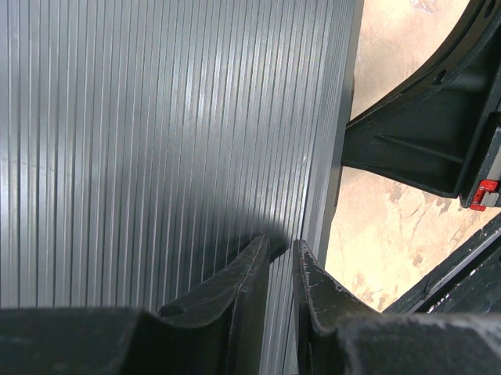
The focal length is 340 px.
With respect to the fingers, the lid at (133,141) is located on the left.
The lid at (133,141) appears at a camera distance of twelve centimetres.
